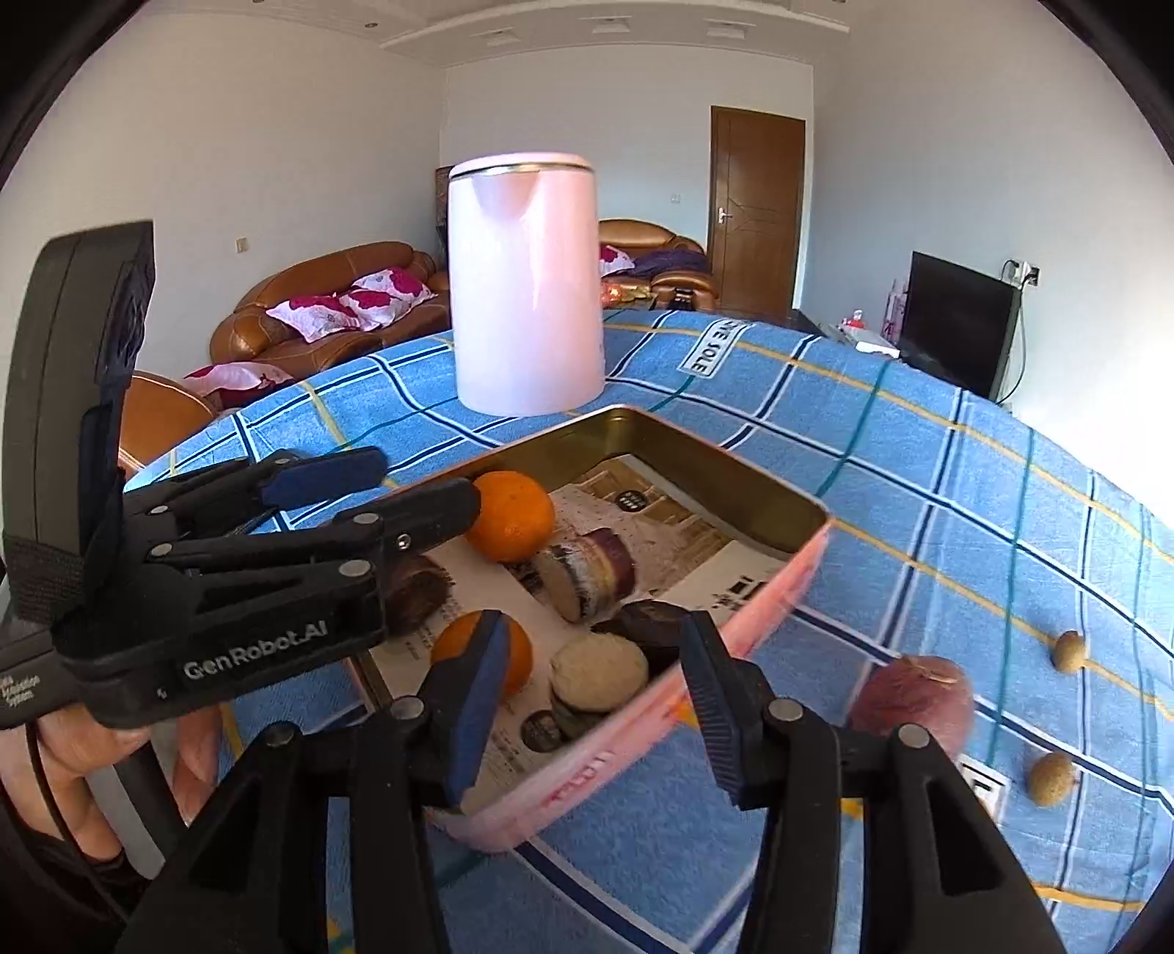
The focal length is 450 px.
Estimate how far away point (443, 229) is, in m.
3.334
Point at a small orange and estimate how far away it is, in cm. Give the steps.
Position in the image: (515, 521)
Endpoints: (505, 562), (518, 472)
Size in the image = √((518 − 505)² + (562 − 472)²) = 91 px
True size ≈ 4.4 cm
Distance = focal length × true size / size in the image = 450 × 4.4 / 91 = 21.8 cm
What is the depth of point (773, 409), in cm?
34.4
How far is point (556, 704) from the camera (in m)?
0.141
